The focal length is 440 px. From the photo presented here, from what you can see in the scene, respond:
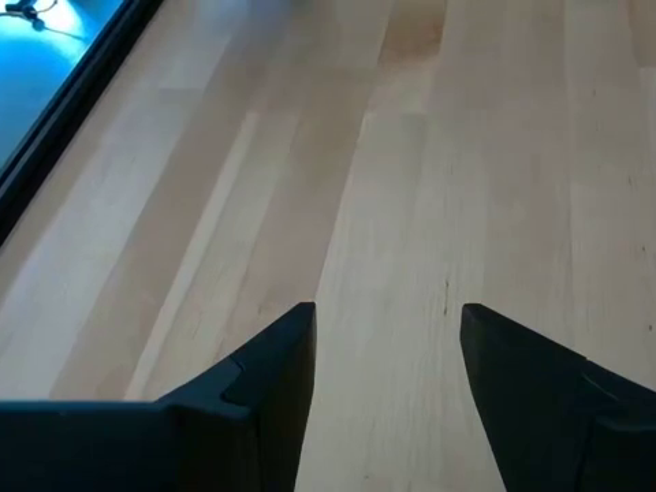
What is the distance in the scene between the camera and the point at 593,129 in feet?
0.937

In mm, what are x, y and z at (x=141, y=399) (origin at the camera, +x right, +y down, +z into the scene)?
(-103, 85, 245)

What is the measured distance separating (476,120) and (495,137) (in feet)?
0.064

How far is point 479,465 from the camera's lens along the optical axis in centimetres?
20.1

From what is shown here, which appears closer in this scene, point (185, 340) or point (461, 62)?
point (185, 340)

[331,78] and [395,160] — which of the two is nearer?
[395,160]

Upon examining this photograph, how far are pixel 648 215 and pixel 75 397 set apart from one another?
0.344 m

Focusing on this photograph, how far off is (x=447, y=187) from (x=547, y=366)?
0.730 ft

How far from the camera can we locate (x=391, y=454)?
0.689 ft

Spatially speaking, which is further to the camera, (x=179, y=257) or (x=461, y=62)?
(x=461, y=62)

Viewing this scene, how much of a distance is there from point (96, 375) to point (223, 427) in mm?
246

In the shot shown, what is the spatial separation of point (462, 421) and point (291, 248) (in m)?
0.139

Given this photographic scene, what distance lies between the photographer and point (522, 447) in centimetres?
7.5

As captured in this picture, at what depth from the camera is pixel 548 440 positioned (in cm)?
6.7

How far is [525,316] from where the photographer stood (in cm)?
23.2

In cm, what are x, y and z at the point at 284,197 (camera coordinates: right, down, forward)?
(-2.9, -3.3, 30.0)

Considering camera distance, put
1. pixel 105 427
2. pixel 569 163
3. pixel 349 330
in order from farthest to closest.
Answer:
pixel 569 163
pixel 349 330
pixel 105 427

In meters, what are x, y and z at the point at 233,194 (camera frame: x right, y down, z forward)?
(-0.066, -0.035, 0.309)

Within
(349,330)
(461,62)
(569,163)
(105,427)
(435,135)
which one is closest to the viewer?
(105,427)

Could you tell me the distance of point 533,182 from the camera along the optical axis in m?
0.273

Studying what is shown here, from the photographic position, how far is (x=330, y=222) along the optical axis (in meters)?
0.283

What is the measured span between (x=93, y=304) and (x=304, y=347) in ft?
0.796

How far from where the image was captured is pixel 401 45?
1.178 feet
